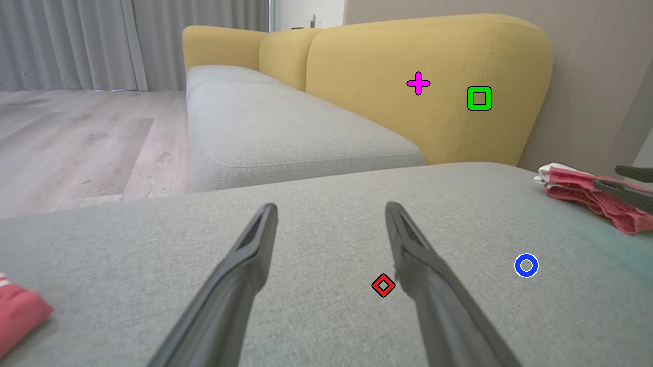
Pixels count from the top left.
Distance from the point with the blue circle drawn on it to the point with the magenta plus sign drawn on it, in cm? 66.6 cm
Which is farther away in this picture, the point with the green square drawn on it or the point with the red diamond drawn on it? the point with the green square drawn on it
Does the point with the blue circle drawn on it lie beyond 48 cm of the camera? nope
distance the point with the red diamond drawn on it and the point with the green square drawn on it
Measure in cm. 63.0 cm
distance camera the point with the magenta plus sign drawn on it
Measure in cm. 78.9 cm
